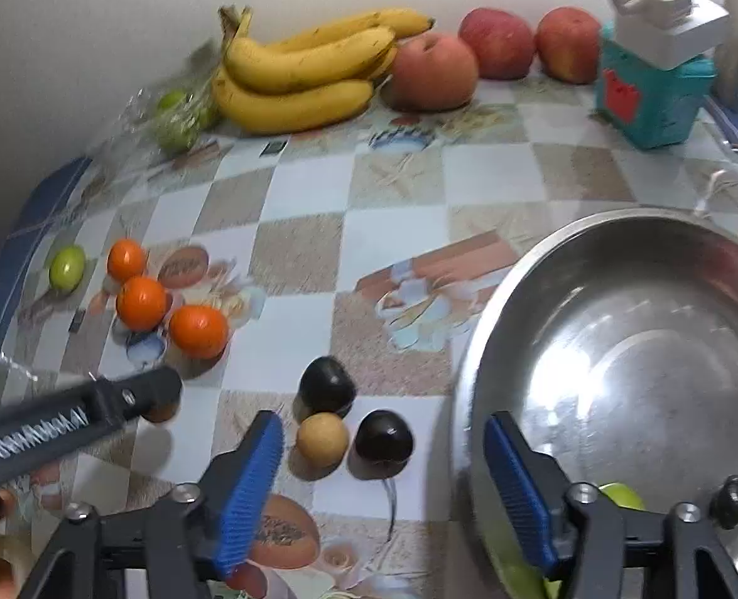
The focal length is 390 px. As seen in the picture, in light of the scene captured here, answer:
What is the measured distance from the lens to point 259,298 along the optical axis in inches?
9.33

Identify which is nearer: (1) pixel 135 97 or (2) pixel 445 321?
(2) pixel 445 321

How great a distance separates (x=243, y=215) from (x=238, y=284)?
0.063 meters

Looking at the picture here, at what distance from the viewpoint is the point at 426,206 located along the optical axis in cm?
24.1

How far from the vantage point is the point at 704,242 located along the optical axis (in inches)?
6.15

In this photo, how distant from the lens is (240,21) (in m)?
0.298

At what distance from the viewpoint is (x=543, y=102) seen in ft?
0.914

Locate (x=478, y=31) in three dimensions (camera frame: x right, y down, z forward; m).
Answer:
(0.095, -0.242, 0.274)

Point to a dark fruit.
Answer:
(733, 499)

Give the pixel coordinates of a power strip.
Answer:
[672,31]

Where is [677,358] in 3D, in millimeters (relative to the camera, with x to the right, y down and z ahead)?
(166, 30, 156)

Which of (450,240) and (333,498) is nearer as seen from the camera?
(333,498)

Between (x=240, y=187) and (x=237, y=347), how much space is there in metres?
0.145

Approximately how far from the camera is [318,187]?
27.2 centimetres

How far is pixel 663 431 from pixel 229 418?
23.4cm

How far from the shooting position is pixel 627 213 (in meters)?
0.169

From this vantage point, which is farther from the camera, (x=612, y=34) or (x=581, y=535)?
(x=612, y=34)

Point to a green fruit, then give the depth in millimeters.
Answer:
[624,495], 114 millimeters

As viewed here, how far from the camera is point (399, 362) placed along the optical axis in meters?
0.196

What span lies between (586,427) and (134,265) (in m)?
0.325
